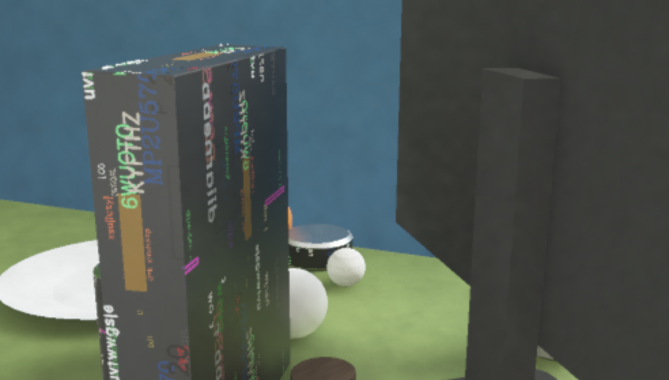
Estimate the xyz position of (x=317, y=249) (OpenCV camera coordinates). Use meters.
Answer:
(-0.019, 0.070, 0.911)

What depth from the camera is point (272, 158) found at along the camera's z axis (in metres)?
0.613

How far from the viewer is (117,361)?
0.491 m

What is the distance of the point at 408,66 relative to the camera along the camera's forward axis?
0.700 meters

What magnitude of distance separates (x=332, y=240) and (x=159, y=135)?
19.53 inches

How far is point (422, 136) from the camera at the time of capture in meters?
0.679

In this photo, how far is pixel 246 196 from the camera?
1.838ft

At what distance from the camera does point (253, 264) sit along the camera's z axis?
58.4 centimetres

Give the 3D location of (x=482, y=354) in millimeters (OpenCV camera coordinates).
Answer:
(101, 113, 522)

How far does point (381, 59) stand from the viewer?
116.5 cm

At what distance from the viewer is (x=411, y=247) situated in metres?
1.219
